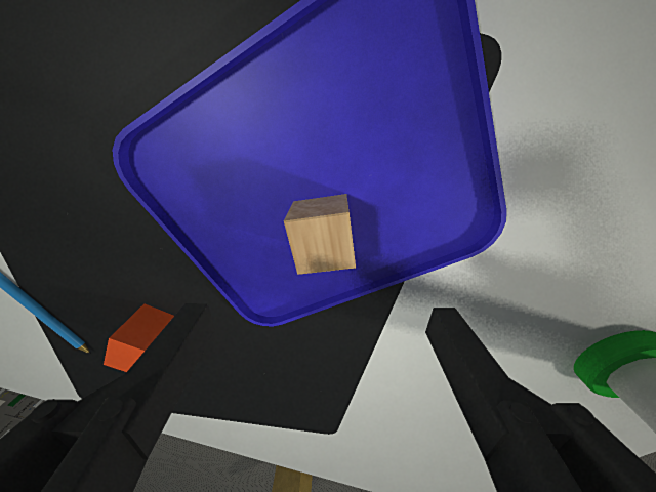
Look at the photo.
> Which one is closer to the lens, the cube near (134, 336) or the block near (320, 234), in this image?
The block.
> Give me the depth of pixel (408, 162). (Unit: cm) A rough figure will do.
17 cm.
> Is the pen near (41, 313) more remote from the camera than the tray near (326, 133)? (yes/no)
Yes.
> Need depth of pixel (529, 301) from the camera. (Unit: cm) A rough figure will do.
23 cm.
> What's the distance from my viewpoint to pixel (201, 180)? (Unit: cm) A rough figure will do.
18 cm.
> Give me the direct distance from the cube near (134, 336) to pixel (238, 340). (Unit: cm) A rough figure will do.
10 cm.
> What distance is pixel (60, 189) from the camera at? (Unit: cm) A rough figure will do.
19 cm.
